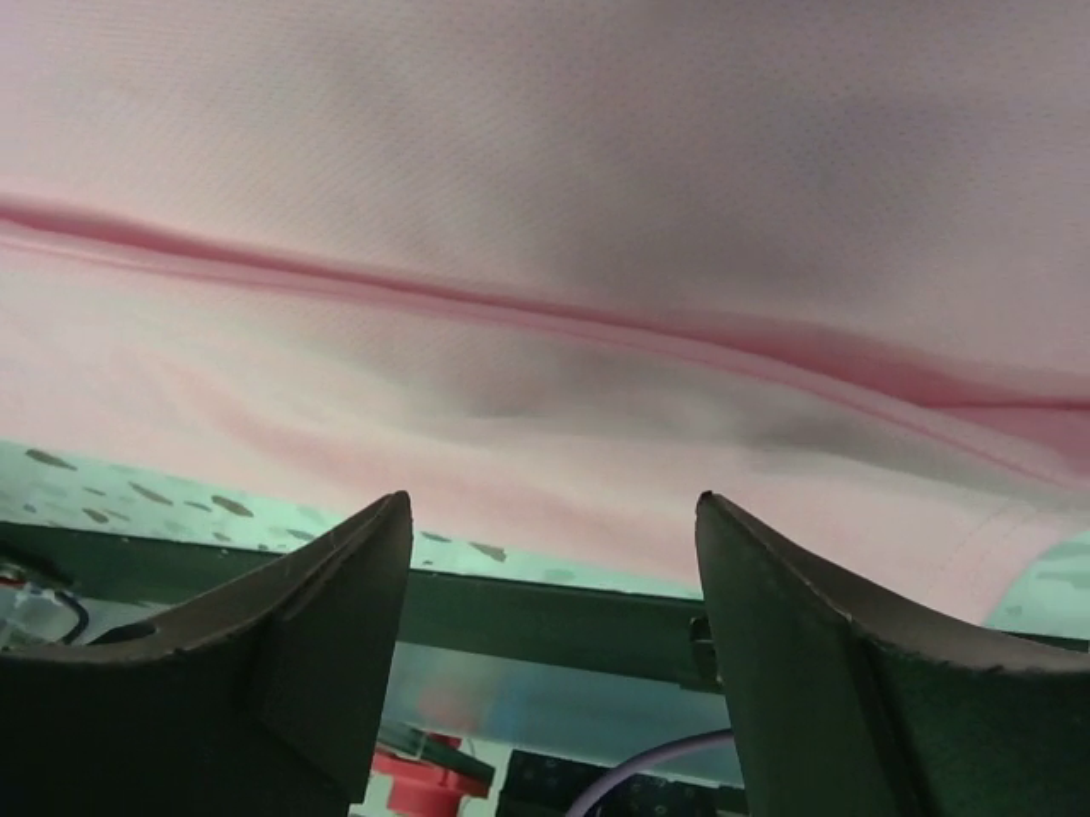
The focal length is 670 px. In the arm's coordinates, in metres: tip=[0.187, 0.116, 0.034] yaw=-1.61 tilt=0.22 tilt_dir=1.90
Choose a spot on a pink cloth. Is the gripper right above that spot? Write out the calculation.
Pink cloth: at (547, 268)
Spot straight below the gripper: (574, 411)
Gap right in the picture: about -0.005 m
Gap up in the picture: about 0.047 m
Picture right, in the arm's axes = (cos(yaw), sin(yaw)) = (cos(-1.61), sin(-1.61)) = (-0.039, -0.999)
Picture up, in the arm's axes = (-sin(yaw), cos(yaw)) = (0.999, -0.039)
Move = gap right * picture right + gap up * picture up = -0.005 * (-0.039, -0.999) + 0.047 * (0.999, -0.039) = (0.047, 0.003) m
Target = tip + move = (0.187, 0.116) + (0.047, 0.003) = (0.234, 0.119) m
Distance to move = sqrt(0.047^2 + 0.003^2) = 0.047 m
Lined up (within 0.02 m)? 0.047 >= 0.02, so no
